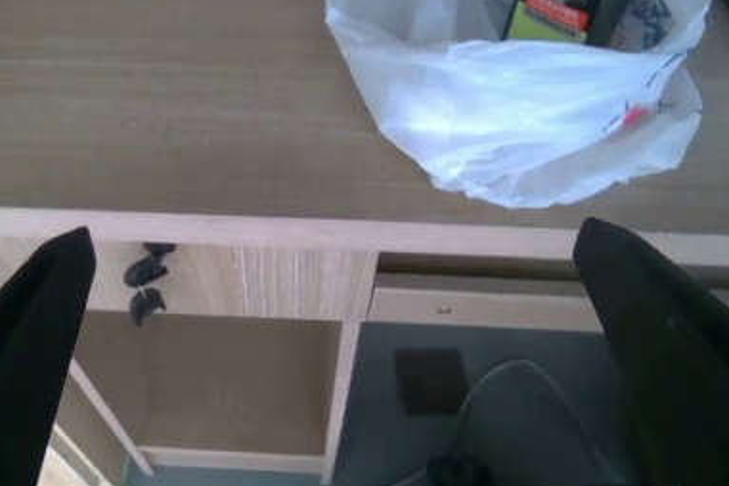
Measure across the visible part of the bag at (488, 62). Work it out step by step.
Physical size ≈ 17.7 cm
Edge pixels: (347, 62), (682, 62)
Size in the image = 682 - 347 = 335 px
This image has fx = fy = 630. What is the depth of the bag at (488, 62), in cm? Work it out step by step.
Distance from the camera = focal length * physical size / size in the image = 630 * 17.7 / 335 = 33.3 cm
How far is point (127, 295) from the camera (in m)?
0.476
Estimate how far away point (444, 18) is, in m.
0.421
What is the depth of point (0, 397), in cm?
9.2
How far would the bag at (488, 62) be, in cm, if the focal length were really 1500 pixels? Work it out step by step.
Distance from the camera = focal length * physical size / size in the image = 1500 * 17.7 / 335 = 79.3 cm
